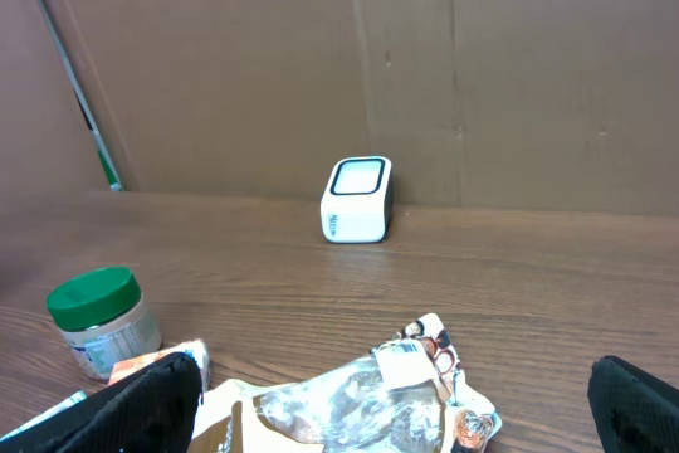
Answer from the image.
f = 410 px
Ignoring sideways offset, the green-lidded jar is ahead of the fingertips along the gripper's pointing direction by 21 cm.
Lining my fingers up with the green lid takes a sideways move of 26 cm to the left.
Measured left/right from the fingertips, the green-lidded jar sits 25 cm to the left.
